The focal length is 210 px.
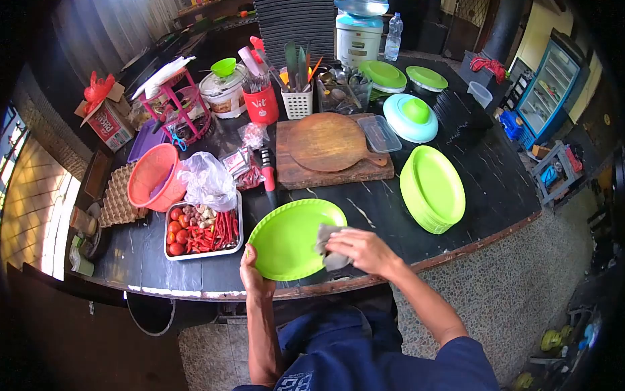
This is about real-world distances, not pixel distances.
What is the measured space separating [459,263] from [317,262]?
1.447 metres

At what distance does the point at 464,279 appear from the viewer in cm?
118.7

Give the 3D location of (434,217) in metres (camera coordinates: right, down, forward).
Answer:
(0.323, 0.057, 0.475)

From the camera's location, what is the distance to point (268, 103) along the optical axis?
69.6cm

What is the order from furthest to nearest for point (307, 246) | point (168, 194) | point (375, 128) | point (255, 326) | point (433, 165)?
1. point (375, 128)
2. point (168, 194)
3. point (433, 165)
4. point (307, 246)
5. point (255, 326)

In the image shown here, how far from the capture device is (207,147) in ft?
2.416

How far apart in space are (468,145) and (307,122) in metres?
0.714

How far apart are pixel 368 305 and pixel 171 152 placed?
0.875m

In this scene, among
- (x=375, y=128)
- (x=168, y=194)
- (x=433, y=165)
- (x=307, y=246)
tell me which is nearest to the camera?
(x=307, y=246)

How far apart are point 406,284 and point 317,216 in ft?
0.869

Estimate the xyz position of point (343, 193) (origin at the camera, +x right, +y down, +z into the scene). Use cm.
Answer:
(9.5, -0.5, 63.1)

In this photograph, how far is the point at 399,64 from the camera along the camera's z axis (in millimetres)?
923

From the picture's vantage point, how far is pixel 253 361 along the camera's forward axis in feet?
1.077

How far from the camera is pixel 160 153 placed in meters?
0.655

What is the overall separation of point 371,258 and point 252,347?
0.323m

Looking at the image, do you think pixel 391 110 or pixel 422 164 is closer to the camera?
pixel 422 164

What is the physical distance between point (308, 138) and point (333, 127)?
0.329 feet

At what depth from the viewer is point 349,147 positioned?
2.119ft

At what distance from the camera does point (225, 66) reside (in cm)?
65.5

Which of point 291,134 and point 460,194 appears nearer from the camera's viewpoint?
point 460,194

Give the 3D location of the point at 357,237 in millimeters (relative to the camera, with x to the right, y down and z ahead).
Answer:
(98, 90, 433)

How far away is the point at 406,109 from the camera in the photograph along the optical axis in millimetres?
660

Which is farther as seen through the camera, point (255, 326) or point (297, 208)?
point (297, 208)
